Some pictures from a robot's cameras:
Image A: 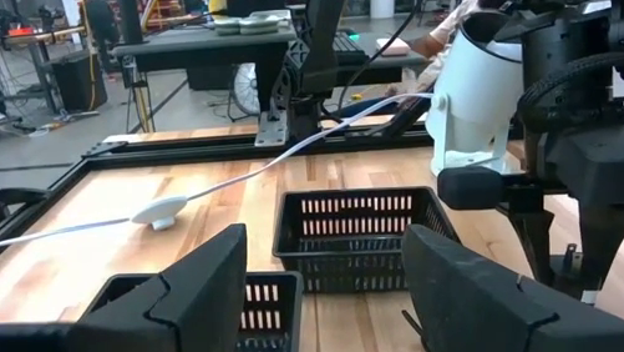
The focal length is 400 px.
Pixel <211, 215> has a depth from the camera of 49.3 centimeters.
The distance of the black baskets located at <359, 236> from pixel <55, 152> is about 305.3 centimeters.
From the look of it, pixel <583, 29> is 28.0 centimeters from the camera.
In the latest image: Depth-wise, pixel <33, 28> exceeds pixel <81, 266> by 300.0 centimeters.
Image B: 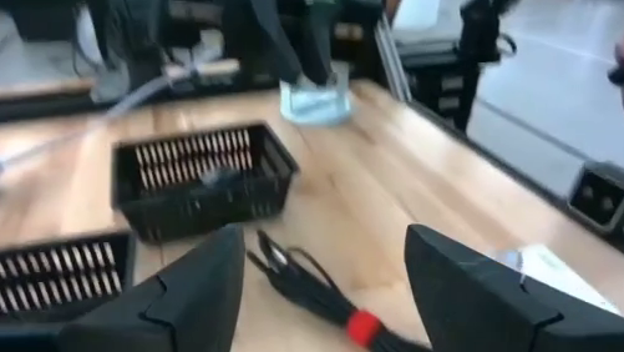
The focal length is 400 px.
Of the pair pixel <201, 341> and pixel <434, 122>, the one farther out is pixel <434, 122>.
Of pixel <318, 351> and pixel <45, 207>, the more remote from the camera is pixel <45, 207>.
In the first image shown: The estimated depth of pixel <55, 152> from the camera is 280.8 centimeters.
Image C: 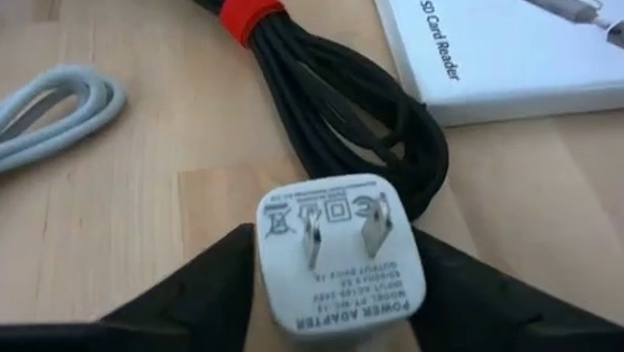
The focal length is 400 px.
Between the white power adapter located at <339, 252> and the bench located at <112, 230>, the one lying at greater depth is the bench.
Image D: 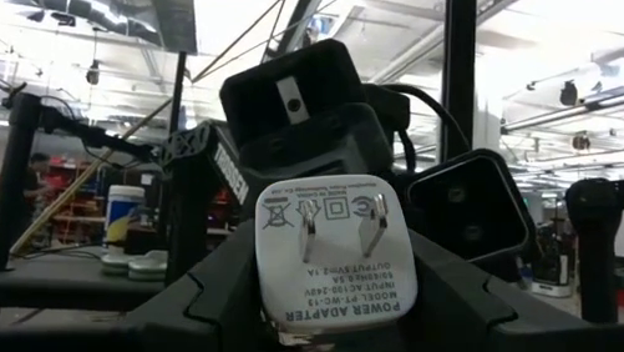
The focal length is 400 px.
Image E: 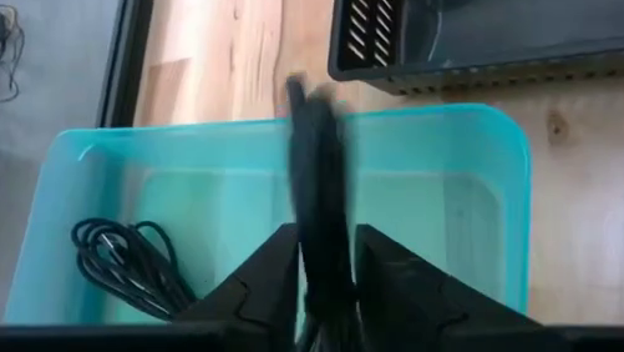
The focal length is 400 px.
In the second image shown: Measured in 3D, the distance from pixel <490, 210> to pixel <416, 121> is 19.7 centimeters.
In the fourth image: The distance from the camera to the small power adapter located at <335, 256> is 8.6 centimeters.
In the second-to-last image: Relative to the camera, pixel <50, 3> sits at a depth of 289.2 centimeters.
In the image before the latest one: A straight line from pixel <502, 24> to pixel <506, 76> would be 90.3 centimeters long.
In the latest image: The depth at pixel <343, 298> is 9.0 centimeters.
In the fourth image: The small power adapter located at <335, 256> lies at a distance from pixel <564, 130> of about 537.2 centimeters.
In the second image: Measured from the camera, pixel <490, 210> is 39.4 centimeters away.
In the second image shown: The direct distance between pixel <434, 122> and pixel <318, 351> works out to 38.6 centimeters.
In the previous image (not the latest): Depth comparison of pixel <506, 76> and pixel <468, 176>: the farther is pixel <506, 76>.
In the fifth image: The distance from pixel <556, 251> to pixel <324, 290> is 12.2 centimeters.
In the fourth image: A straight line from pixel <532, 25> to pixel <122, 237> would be 352.3 centimeters long.
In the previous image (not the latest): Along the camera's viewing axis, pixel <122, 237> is 110.5 centimeters out.
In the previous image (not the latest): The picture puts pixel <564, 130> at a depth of 463.0 centimeters.
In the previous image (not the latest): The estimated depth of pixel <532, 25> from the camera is 335.0 centimeters.
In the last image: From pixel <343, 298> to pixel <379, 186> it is 11.9 centimeters.
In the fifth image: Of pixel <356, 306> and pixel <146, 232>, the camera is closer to pixel <356, 306>.
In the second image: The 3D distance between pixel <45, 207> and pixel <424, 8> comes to 379.3 centimeters.
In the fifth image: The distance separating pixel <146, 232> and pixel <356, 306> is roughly 21.3 centimeters.
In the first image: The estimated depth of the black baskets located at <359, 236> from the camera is 44.2 centimeters.
